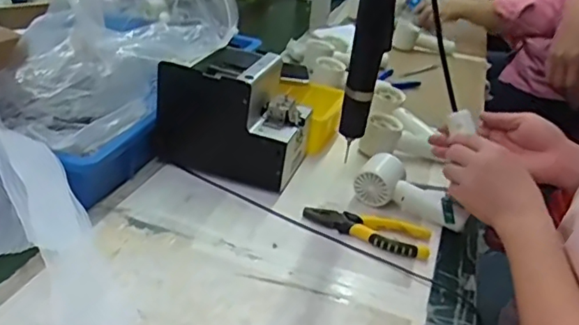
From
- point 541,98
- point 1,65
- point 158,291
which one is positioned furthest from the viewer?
point 541,98

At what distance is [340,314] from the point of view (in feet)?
1.80

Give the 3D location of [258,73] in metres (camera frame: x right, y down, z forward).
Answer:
(-0.038, -0.109, 0.682)

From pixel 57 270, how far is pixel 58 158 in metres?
0.15

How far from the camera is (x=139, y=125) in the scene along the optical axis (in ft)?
2.38

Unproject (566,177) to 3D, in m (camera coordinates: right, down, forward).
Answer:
(0.350, 0.019, 0.700)

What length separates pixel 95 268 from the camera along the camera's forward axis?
0.53m

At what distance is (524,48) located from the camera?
1.58 m

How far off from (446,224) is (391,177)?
0.290 ft

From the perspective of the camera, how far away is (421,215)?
0.70m

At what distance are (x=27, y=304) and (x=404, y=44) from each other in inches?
42.36

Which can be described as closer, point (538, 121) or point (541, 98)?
point (538, 121)

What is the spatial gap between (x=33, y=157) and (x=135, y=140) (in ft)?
0.49

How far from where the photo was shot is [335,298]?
22.39 inches

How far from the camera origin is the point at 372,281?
1.963 ft

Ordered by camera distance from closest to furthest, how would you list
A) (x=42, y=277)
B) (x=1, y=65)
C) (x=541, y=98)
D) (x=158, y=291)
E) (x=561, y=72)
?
(x=42, y=277) < (x=158, y=291) < (x=1, y=65) < (x=561, y=72) < (x=541, y=98)

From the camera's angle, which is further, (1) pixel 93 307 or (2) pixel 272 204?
(2) pixel 272 204

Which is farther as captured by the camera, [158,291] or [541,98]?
[541,98]

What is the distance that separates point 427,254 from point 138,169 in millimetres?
376

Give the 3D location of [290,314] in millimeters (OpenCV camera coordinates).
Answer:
(1, 147, 537)

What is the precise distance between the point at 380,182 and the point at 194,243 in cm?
24.4

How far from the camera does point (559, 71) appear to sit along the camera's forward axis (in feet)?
3.12

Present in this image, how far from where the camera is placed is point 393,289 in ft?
1.95
